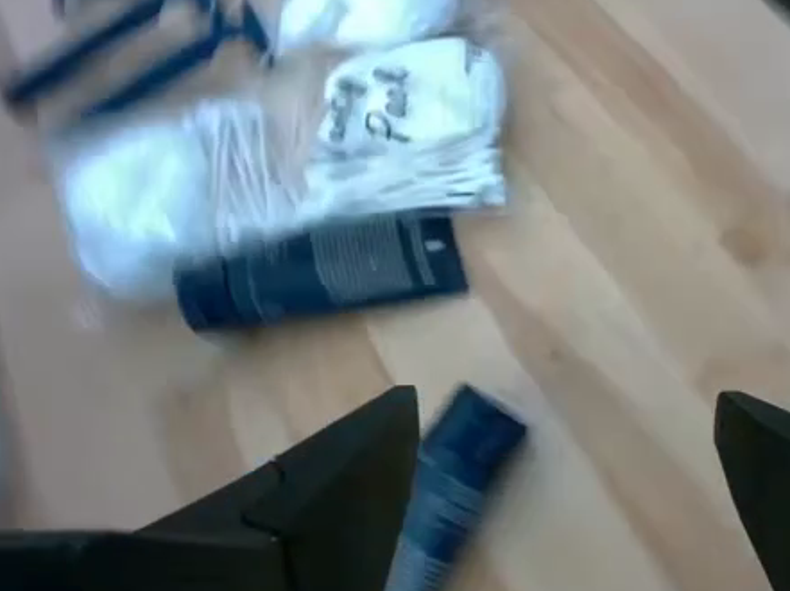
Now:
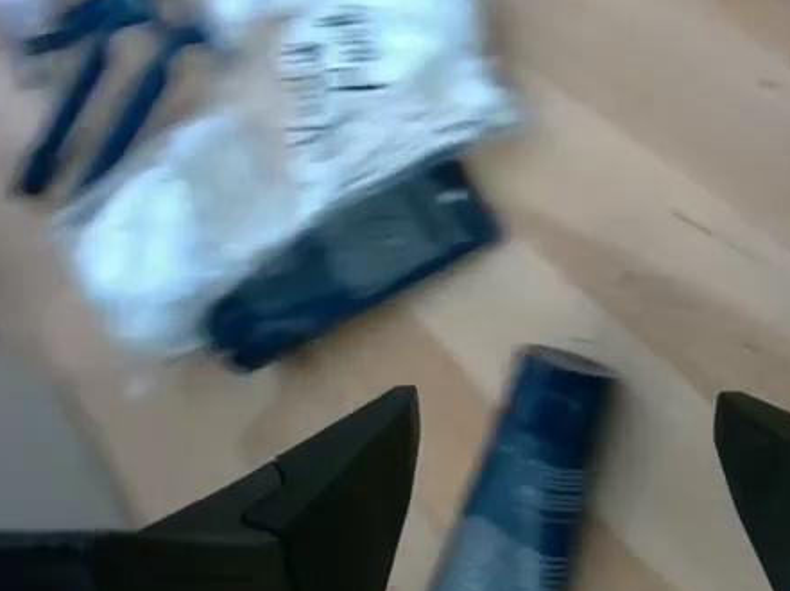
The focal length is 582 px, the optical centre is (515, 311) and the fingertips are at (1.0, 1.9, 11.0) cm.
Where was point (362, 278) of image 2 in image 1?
[341, 286]
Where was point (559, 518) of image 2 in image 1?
[453, 527]
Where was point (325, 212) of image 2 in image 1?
[325, 222]
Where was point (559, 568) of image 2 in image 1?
[437, 572]
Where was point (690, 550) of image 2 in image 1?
[544, 580]
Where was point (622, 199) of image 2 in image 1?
[568, 292]
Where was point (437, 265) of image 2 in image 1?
[407, 296]
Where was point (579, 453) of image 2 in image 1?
[484, 478]
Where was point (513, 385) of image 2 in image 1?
[445, 408]
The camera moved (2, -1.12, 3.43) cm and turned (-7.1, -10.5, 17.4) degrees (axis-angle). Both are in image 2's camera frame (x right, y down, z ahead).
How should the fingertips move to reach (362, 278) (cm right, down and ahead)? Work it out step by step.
Same point in image 1: (341, 286)
Lens distortion: small
Corrected for the turn = (341, 286) rotated by (7.1, 10.5, -17.4) degrees = (440, 252)
Disparity in x = 440 - 362 = 78 px
Pixels from centre = 440 - 515 = -75 px
Depth = (focal length * move right - pixels from centre * move ahead) / disparity = (582 * 2 - (-75) * 3.43) / 78 = (1164 - (-257.25)) / 78 = 1421.25 / 78 = 18.2 cm
Right of the camera = (x - centre x) * depth / focal length = (362 - 515) * 18.2 / 582 = -4.8 cm
Down from the camera = (y - centre y) * depth / focal length = (278 - 311) * 18.2 / 582 = -1.0 cm
From the fingertips = (right, down, depth) - fingertips = (-4.8, -1.0, 18.2) - (1.0, 1.9, 11.0) = (-5.8, -2.9, 7.2) cm
Between the fingers? no
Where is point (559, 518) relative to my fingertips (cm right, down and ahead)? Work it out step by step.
Same point in image 1: (453, 527)
Lens distortion: small
Corrected for the turn = (453, 527) rotated by (7.1, 10.5, -17.4) degrees = (614, 443)
Disparity in y = 443 - 518 = -75 px
Pixels from centre = 443 - 311 = 132 px
Depth = (focal length * move down - pixels from centre * move ahead) / disparity = (582 * (-1.12) - 132 * 3.43) / (-75) = (-651.84 - 452.76) / (-75) = -1104.6 / (-75) = 14.7 cm
Right of the camera = (x - centre x) * depth / focal length = (559 - 515) * 14.7 / 582 = 1.1 cm
Down from the camera = (y - centre y) * depth / focal length = (518 - 311) * 14.7 / 582 = 5.2 cm
From the fingertips = (right, down, depth) - fingertips = (1.1, 5.2, 14.7) - (1.0, 1.9, 11.0) = (0.1, 3.3, 3.7) cm
Between the fingers? no
